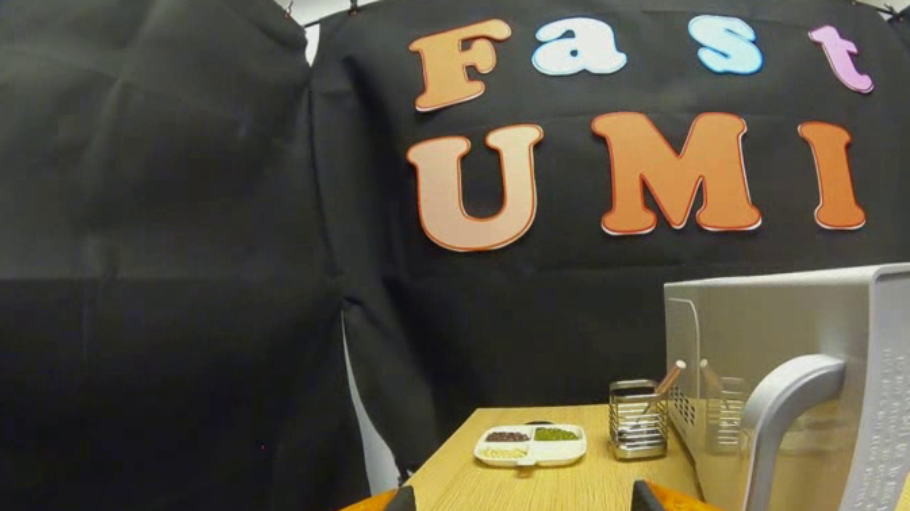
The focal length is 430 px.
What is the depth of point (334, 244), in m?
1.016
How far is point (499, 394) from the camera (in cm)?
101.1
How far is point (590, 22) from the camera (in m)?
0.898
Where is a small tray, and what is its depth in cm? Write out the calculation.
Location: (540, 452)
Endpoints: (476, 446), (584, 446)
Size in the image = 584 - 476 = 108 px
Actual size: about 15.9 cm
Depth = focal length * actual size / size in the image = 430 * 15.9 / 108 = 63.3 cm
